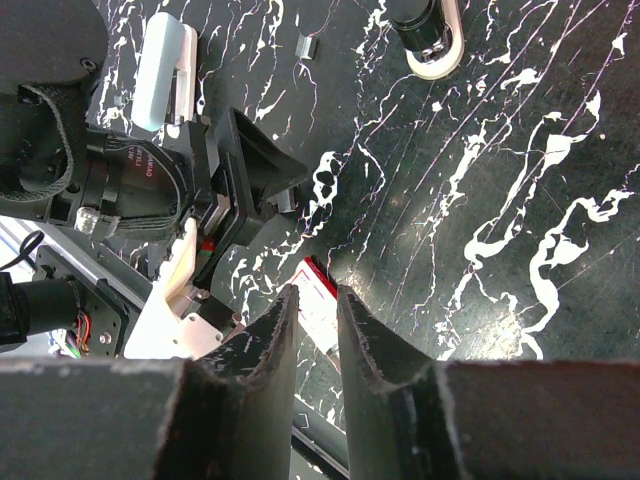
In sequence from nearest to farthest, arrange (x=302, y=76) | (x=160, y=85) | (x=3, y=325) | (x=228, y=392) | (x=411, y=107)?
1. (x=228, y=392)
2. (x=411, y=107)
3. (x=302, y=76)
4. (x=160, y=85)
5. (x=3, y=325)

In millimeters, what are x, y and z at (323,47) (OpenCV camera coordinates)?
(0, -156, 308)

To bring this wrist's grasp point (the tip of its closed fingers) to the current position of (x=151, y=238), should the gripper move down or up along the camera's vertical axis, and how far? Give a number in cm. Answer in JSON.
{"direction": "up", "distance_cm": 2.3}

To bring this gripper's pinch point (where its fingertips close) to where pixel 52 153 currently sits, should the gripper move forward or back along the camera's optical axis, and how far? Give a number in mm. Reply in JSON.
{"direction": "forward", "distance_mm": 26}

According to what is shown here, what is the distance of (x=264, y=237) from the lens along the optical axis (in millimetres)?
346

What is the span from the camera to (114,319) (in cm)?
45.0

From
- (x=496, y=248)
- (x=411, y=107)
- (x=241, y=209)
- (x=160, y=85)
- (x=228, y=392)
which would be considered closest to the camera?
(x=228, y=392)

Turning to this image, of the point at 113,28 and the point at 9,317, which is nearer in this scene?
the point at 9,317

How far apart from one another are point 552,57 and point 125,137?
0.251m

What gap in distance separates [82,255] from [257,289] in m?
0.288

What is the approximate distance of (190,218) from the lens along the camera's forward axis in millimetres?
204

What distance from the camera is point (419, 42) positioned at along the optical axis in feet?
0.744

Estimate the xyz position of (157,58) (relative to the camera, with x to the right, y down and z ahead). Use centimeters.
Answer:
(-14.7, -16.4, 34.2)

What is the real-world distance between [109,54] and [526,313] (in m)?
0.498

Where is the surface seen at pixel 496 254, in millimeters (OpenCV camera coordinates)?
(112, 7, 253)

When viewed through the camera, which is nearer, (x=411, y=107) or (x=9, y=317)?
(x=411, y=107)

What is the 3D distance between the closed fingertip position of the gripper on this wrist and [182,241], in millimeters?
95

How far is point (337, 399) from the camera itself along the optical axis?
318 mm

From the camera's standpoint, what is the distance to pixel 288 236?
0.334 metres

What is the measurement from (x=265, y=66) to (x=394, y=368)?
325 mm

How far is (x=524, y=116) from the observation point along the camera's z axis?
0.791 ft

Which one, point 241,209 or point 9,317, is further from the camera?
point 9,317

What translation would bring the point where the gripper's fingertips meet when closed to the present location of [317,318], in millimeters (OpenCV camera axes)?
(-3, 39, 160)

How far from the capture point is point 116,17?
436mm

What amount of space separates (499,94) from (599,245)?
11.0cm

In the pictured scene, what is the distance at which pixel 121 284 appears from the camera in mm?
460

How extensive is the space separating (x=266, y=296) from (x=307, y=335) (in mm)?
52
